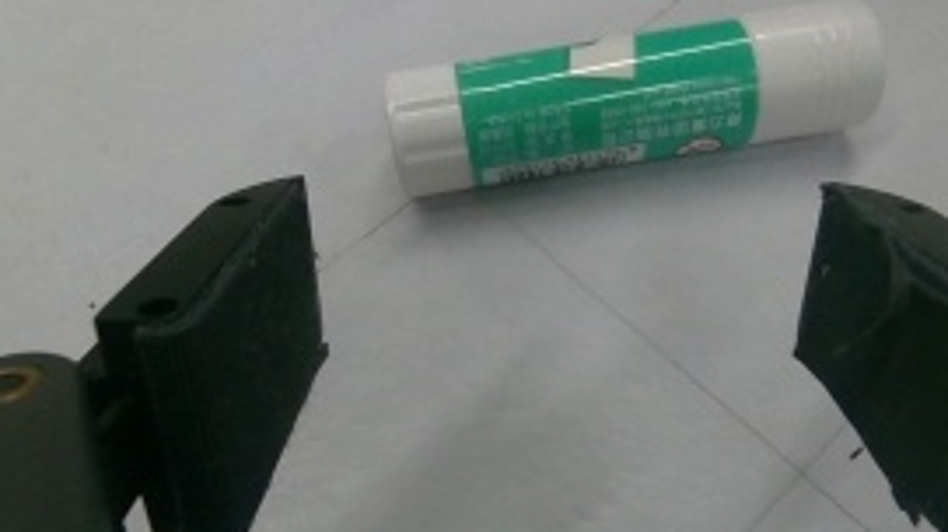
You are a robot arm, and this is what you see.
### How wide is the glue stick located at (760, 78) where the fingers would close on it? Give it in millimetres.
I'd put it at 23 millimeters.

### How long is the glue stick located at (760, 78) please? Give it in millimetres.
Around 96 millimeters long.

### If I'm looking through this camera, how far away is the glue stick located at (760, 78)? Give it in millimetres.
Its depth is about 146 millimeters.

